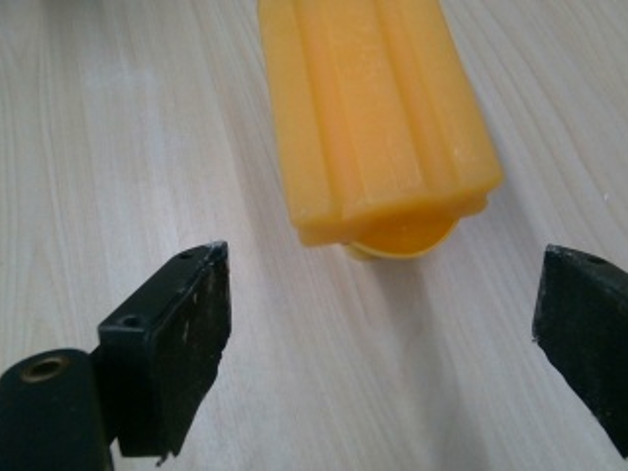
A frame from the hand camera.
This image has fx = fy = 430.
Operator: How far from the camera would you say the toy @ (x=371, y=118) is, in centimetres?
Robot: Around 14.7 centimetres.
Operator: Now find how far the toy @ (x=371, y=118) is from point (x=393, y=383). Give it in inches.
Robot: Around 4.8 inches.
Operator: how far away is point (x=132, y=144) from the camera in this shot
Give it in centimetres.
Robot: Around 26.5 centimetres.
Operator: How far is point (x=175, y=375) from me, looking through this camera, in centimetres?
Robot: Around 7.2 centimetres.
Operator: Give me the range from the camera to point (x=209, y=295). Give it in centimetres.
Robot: Around 8.5 centimetres.
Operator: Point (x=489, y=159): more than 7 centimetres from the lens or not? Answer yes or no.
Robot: Yes.
